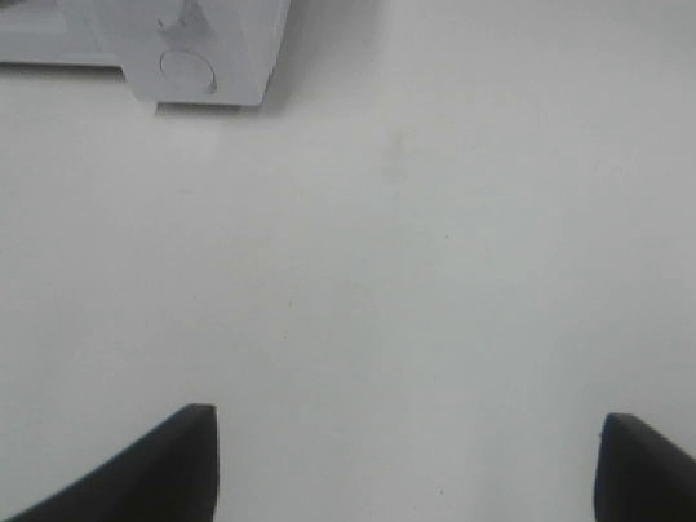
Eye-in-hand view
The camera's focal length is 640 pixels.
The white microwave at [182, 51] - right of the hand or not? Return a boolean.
False
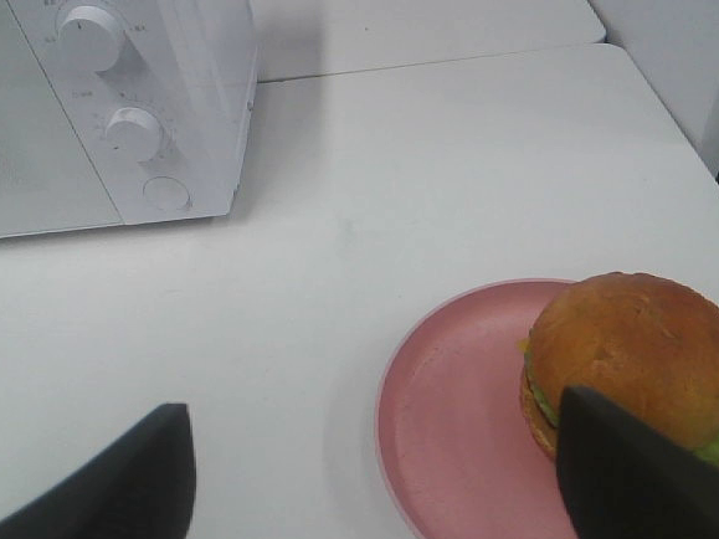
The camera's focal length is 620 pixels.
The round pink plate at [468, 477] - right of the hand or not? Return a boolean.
True
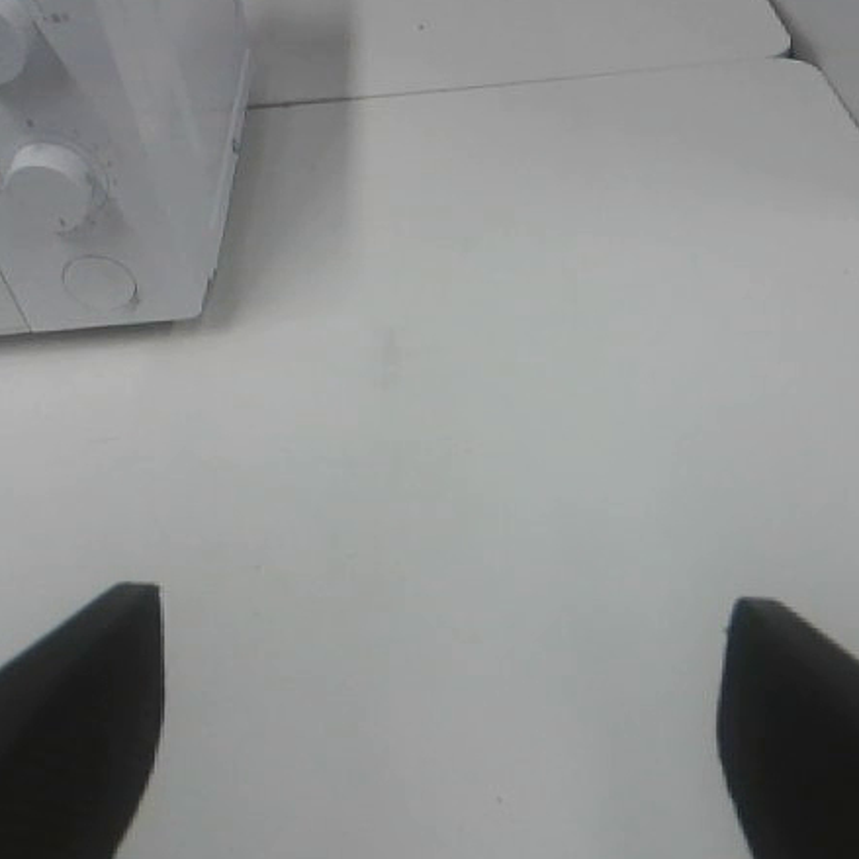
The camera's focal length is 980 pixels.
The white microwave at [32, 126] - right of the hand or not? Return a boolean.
False
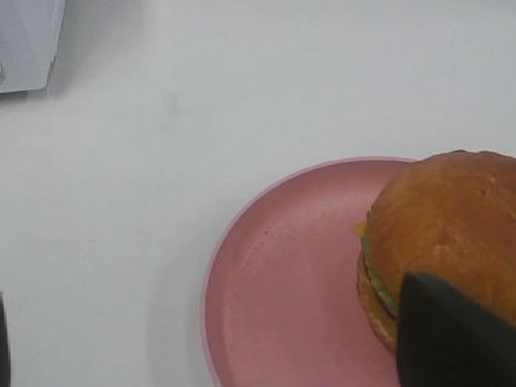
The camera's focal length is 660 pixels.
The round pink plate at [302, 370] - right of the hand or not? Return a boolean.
True
